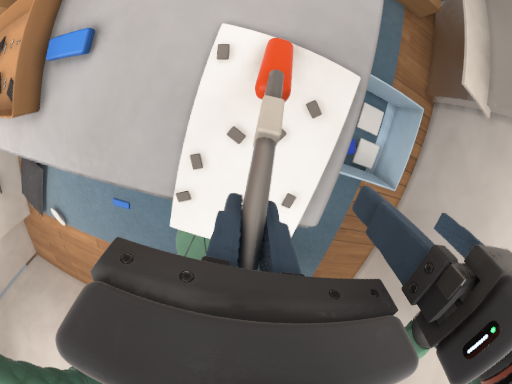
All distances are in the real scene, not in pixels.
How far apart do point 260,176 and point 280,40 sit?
0.705ft

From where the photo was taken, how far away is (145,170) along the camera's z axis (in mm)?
324

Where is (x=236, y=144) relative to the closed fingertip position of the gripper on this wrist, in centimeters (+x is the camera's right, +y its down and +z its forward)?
(-2.6, -8.7, 15.2)

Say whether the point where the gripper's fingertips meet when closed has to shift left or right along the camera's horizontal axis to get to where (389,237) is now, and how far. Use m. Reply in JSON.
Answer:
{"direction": "right", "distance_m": 0.072}

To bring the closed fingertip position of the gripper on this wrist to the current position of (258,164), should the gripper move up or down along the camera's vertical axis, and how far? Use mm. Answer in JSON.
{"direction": "up", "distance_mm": 30}

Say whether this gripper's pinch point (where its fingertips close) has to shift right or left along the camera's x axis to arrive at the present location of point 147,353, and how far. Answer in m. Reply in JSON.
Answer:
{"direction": "left", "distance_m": 0.019}

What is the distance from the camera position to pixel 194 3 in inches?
8.11

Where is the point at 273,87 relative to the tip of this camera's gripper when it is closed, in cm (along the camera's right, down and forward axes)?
(2.0, -10.5, 0.6)

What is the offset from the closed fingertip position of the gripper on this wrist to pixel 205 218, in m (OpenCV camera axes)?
(-0.090, 0.037, 0.207)

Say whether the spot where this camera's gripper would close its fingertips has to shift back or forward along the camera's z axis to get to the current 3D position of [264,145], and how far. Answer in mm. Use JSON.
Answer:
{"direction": "back", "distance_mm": 18}

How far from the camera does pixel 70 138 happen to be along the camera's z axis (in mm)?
284

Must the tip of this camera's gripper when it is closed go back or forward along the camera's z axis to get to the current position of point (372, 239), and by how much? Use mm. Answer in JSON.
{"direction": "back", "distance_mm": 57}

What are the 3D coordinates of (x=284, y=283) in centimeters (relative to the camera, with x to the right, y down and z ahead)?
(1.0, 3.1, 6.1)

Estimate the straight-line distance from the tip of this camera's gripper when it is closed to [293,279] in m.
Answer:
0.092

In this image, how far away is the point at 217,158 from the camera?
1.025 feet

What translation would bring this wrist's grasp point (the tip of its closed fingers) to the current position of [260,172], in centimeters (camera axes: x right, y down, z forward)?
(0.7, -2.5, -2.6)

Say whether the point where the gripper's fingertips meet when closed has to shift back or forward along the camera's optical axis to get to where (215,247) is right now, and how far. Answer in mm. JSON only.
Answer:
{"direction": "back", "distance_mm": 65}

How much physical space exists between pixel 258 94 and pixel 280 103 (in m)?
0.054

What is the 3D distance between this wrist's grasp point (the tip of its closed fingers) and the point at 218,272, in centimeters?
9.4
